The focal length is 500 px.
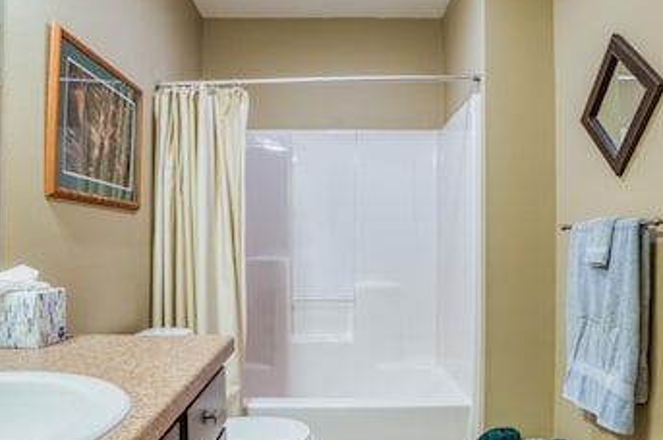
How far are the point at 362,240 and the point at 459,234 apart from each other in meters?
0.72

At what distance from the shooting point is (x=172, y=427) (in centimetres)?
88

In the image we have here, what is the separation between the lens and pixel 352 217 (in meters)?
3.13

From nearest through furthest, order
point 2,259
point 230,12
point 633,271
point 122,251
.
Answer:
point 2,259, point 633,271, point 122,251, point 230,12

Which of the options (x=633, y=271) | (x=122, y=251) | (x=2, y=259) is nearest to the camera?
(x=2, y=259)

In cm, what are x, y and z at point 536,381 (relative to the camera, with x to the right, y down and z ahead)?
(88, 70, 212)

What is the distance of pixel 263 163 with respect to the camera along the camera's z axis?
3114 mm

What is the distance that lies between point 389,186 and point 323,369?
3.93 ft

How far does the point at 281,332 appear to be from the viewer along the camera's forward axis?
10.1 ft

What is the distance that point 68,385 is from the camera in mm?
866

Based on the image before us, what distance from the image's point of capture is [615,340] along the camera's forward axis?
1.54 m

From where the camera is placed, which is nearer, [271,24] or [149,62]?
[149,62]

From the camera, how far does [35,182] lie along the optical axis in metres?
1.36

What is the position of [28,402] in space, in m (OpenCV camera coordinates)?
(-0.54, 0.33, 0.88)

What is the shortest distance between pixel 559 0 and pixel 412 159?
3.93 ft

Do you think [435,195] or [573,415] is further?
[435,195]

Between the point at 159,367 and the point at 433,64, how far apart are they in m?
2.58

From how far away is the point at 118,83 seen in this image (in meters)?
1.85

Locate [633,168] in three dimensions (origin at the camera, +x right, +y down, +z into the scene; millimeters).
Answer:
(959, -158, 1599)

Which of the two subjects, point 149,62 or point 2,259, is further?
point 149,62

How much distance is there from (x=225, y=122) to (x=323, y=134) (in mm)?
943

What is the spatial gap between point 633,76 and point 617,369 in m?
0.92

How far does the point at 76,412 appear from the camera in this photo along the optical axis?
79 cm
